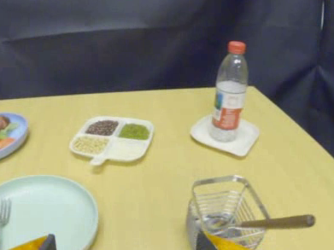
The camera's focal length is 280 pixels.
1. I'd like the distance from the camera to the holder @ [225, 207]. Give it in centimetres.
37 centimetres.
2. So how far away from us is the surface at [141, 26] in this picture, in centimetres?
87 centimetres.
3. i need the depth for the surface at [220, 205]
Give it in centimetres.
37 centimetres.
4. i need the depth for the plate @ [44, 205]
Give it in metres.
0.39 metres.
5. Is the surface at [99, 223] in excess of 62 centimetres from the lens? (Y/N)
N.
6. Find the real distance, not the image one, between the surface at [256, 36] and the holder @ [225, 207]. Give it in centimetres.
82 centimetres.
